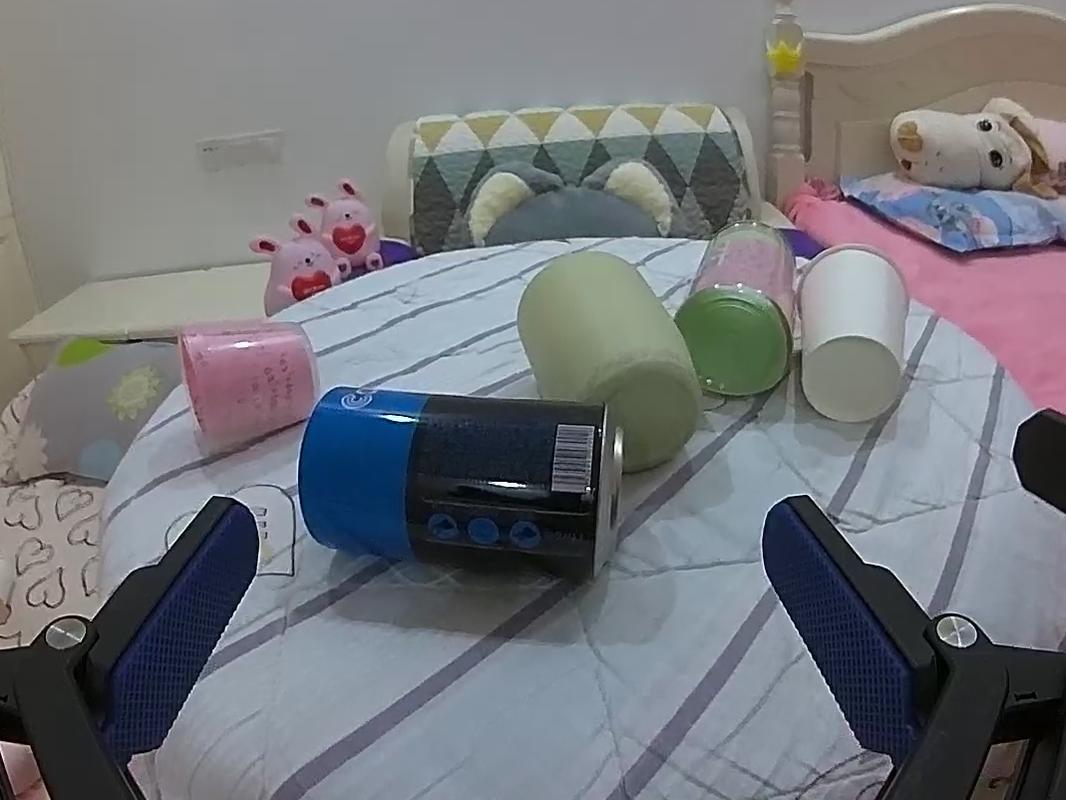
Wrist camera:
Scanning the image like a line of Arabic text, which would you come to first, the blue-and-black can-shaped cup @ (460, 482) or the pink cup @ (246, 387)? the blue-and-black can-shaped cup
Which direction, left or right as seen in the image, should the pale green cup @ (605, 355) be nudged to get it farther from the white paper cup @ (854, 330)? left
